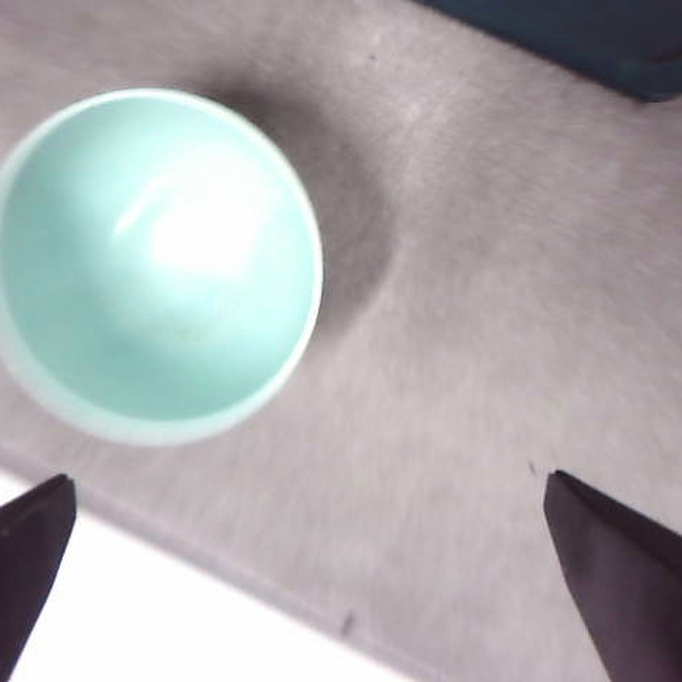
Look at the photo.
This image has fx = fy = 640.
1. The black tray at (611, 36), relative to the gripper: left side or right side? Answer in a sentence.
To center on the black tray at (611, 36), the arm must translate right.
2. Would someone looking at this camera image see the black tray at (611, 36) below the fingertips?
No.
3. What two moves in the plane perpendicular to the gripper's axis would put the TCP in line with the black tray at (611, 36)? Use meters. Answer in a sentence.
To line the gripper up with the black tray at (611, 36) in its own frame, it should move 0.111 m to the right and 0.091 m up.
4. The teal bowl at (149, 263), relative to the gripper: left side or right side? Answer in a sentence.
To center on the teal bowl at (149, 263), the arm must translate left.
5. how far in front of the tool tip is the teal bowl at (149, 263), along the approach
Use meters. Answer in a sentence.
The along-axis distance from the fingertips to the teal bowl at (149, 263) works out to 0.165 m.
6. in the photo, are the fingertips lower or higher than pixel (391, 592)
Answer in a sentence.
In the photo, the fingertips appear higher than pixel (391, 592).
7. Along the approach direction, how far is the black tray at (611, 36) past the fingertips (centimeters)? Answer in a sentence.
To be level with the black tray at (611, 36), the gripper must still advance 15.9 cm.
